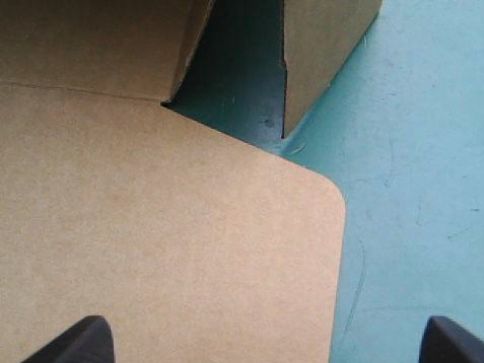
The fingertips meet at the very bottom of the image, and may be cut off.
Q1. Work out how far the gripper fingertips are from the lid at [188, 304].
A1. 10.5cm

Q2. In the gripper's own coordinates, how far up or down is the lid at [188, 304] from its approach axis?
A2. down 4.1cm

